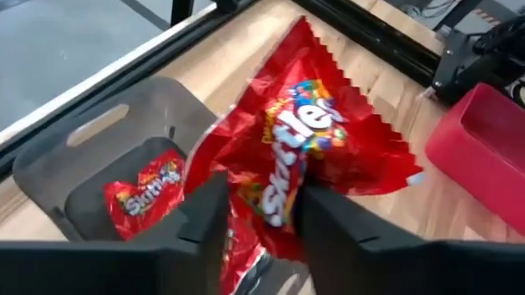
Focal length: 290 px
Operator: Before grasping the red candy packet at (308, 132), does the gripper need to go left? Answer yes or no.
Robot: no
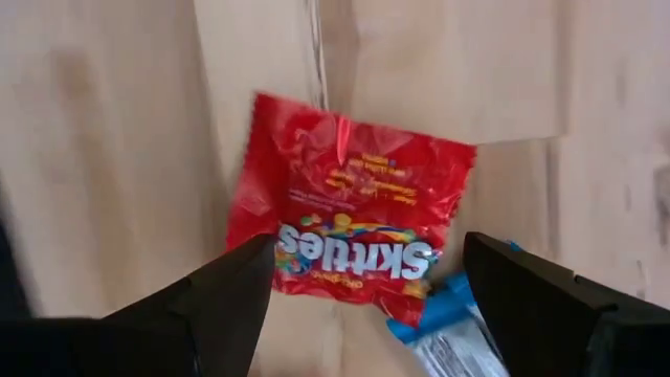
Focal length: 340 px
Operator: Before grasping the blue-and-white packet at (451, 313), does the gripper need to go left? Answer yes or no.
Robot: no
